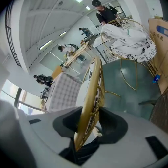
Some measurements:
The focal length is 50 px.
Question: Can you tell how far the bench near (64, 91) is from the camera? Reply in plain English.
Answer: Its depth is about 77.2 centimetres.

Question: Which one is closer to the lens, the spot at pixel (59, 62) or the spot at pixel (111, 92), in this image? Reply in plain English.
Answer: The nearer one is the spot at pixel (111, 92).

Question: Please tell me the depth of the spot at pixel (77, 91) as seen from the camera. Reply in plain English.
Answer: Close to 94.9 centimetres.

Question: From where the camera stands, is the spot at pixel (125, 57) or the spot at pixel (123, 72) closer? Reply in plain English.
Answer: Closer: the spot at pixel (125, 57)

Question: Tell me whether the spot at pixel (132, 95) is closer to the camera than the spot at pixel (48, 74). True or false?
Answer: True

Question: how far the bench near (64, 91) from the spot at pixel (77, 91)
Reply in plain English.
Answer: Looks like 26.2 centimetres.

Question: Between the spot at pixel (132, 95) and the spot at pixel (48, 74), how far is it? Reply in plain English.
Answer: Around 535.8 centimetres.

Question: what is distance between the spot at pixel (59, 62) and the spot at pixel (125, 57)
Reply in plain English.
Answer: ~603.7 centimetres

